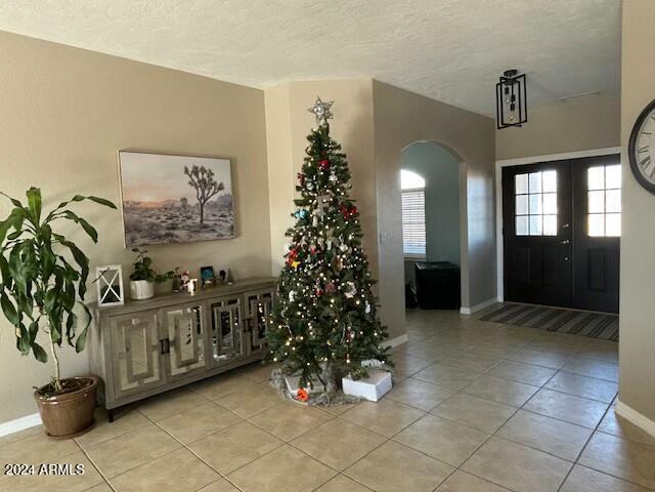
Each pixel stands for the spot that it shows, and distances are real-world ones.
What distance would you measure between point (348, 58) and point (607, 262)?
4182 millimetres

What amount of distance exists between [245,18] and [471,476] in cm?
312

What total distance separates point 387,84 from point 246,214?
1980 millimetres

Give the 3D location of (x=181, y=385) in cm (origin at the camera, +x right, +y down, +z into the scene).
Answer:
(-118, 113, 330)

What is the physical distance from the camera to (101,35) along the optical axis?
2930 millimetres

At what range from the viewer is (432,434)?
2.61 metres

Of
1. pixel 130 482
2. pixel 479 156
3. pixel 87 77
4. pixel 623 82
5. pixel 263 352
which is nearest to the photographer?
pixel 130 482

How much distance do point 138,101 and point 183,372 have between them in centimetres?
225

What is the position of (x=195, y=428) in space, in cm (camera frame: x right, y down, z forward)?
(-90, 125, 281)

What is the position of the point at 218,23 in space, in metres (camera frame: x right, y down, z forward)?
(-0.75, -1.53, 2.82)

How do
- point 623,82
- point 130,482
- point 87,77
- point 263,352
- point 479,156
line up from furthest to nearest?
1. point 479,156
2. point 263,352
3. point 87,77
4. point 623,82
5. point 130,482

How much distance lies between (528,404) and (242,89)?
3.75 m

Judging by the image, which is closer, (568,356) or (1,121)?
(1,121)

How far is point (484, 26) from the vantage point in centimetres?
304

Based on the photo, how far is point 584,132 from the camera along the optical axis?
5273 mm

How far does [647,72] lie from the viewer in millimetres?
2451

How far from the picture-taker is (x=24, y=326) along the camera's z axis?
8.55ft

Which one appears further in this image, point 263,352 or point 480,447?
point 263,352

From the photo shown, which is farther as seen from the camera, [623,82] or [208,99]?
[208,99]

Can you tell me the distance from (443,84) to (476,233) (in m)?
2.19

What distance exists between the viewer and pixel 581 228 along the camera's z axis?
538 cm

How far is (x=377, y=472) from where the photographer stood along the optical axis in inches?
88.5

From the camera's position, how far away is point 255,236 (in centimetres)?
427
